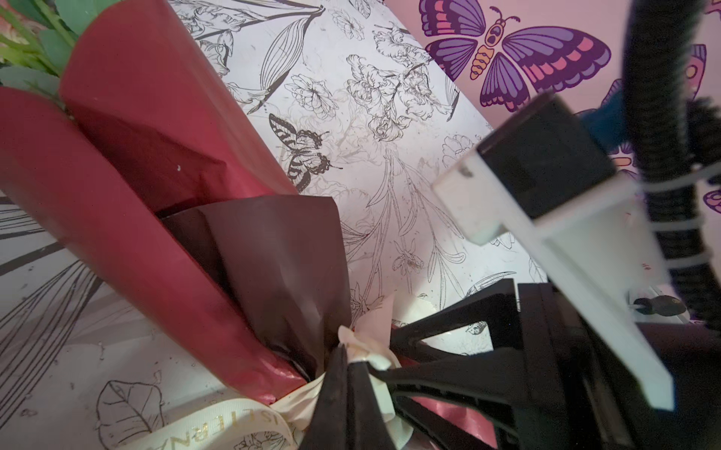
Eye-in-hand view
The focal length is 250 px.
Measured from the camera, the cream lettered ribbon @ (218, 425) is 14 centimetres away.
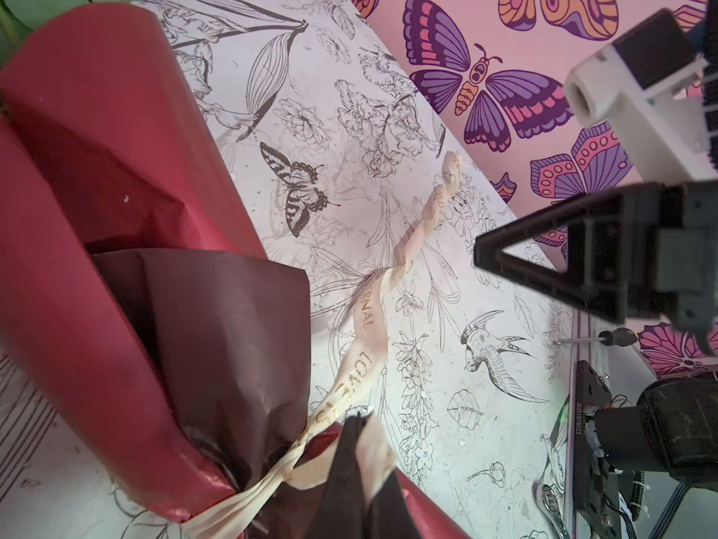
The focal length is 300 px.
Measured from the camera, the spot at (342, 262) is 28 centimetres away.
